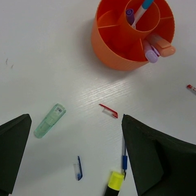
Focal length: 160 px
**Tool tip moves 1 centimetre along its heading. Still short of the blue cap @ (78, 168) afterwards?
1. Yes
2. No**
1

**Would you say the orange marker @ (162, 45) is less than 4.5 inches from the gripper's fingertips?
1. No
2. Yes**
1

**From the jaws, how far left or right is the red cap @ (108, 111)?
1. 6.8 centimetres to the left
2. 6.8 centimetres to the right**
2

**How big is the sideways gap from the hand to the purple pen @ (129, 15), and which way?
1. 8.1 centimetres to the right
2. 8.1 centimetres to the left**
1

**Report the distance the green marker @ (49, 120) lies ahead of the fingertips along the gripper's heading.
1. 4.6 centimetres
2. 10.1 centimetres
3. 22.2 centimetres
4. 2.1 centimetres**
2

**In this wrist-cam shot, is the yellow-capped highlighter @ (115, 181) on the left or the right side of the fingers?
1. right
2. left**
1

